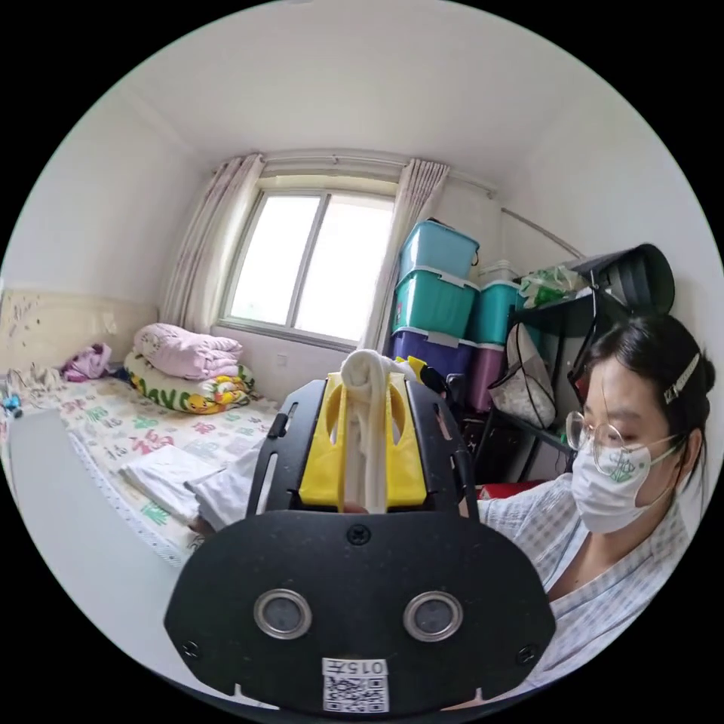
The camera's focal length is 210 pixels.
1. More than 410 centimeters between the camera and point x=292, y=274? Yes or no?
no
